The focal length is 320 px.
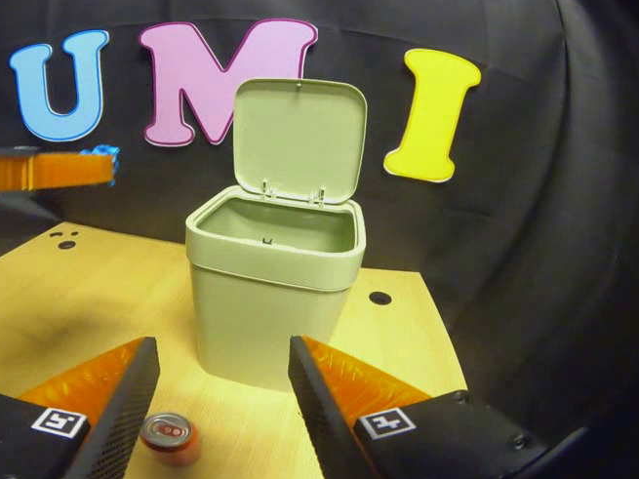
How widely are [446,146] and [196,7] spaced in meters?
0.57

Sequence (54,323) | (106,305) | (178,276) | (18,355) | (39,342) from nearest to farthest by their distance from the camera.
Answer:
(18,355) → (39,342) → (54,323) → (106,305) → (178,276)

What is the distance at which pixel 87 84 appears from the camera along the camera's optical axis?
0.44 meters

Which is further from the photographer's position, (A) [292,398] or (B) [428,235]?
(B) [428,235]

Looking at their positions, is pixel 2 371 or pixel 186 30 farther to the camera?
pixel 186 30

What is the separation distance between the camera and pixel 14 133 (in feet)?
1.49

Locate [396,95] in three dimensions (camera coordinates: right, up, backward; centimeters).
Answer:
(16.2, 28.9, -51.4)

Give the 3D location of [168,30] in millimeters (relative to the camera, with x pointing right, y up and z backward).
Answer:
(-250, 447, -412)

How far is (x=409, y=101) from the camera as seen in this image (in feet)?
1.71

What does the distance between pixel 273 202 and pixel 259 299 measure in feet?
0.64

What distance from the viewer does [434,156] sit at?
586 mm

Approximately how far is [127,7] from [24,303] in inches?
28.89

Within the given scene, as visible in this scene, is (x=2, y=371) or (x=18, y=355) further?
(x=18, y=355)

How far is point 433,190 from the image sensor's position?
63.6 cm

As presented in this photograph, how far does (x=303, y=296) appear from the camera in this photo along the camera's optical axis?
311 millimetres

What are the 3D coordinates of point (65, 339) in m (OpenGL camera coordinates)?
(-0.405, -0.213, -0.376)

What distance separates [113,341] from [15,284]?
12.74 inches

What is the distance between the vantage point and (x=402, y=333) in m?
0.58

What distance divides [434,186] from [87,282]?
0.78m

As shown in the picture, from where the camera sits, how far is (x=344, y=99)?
1.274 feet

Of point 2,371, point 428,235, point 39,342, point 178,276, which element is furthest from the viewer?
point 428,235

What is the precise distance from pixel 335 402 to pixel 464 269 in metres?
0.77

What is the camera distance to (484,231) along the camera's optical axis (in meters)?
0.70
